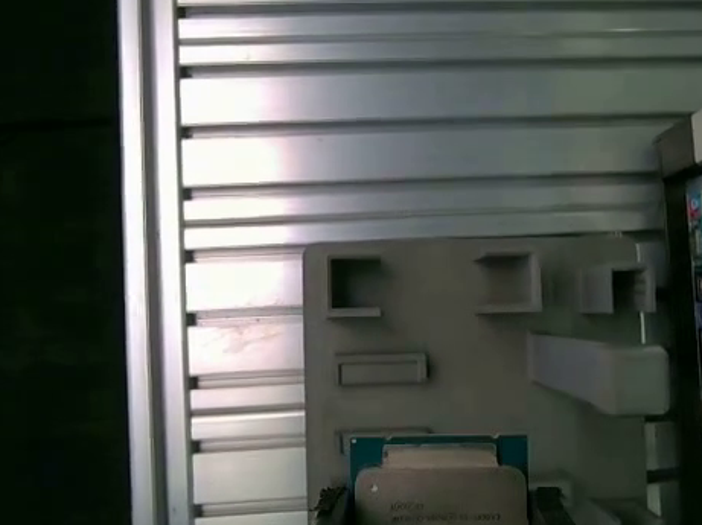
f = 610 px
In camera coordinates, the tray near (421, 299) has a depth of 382 mm.
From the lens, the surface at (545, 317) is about 380 mm away.
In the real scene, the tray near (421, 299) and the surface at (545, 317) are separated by 82 mm, point to point.
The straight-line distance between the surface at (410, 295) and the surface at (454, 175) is 85 mm.
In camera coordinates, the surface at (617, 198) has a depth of 392 mm.
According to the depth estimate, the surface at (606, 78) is 397 mm from the camera.
